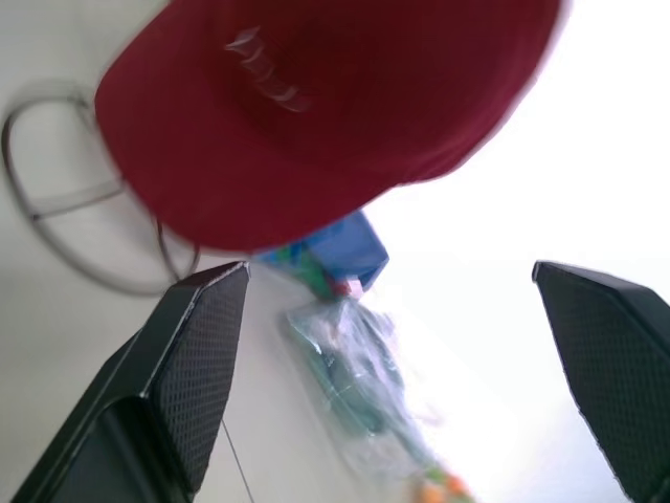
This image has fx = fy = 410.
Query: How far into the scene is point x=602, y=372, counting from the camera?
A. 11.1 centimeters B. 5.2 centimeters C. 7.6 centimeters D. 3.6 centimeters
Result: C
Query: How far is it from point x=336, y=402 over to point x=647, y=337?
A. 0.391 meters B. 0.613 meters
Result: A
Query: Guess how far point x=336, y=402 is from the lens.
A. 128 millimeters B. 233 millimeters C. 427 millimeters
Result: C
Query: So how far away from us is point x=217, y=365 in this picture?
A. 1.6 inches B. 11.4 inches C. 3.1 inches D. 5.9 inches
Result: C
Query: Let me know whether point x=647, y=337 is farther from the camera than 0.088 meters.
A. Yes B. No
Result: B
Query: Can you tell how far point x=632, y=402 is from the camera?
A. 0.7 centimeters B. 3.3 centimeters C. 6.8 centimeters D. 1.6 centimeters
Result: C
